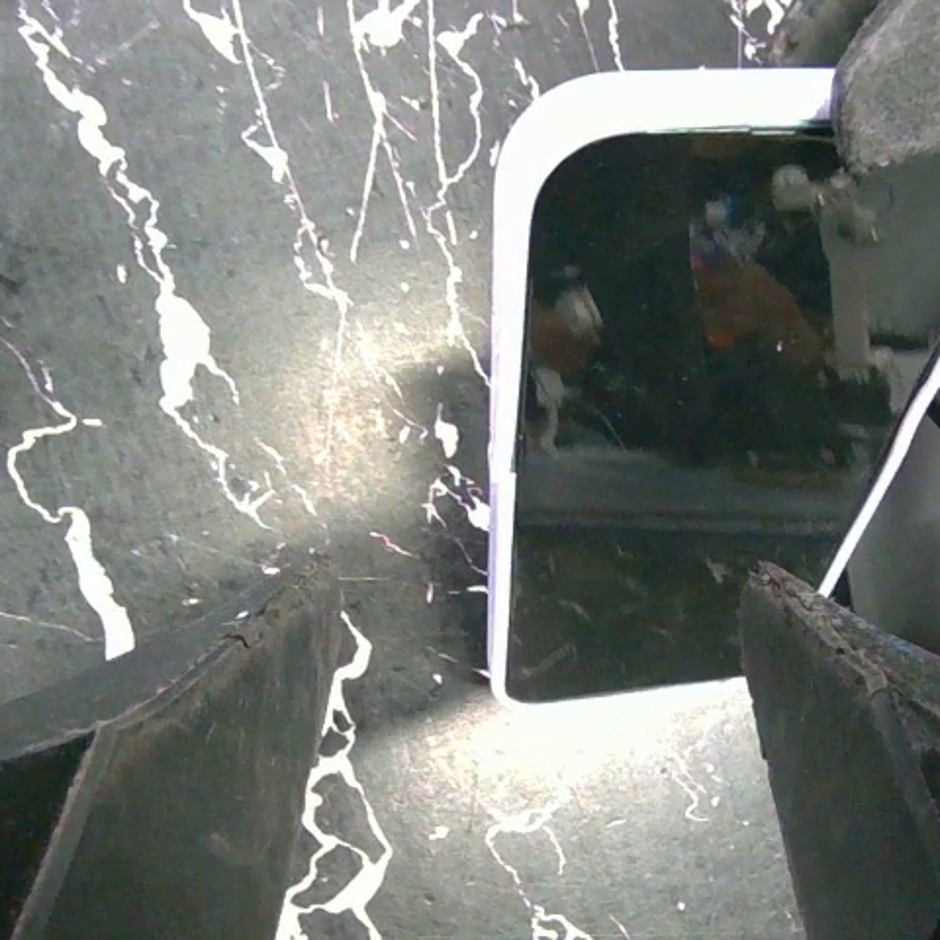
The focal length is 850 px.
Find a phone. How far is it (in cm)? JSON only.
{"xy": [741, 284], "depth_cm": 11.7}
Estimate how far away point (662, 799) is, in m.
0.231
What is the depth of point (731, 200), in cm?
10.7
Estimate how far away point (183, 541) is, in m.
0.206
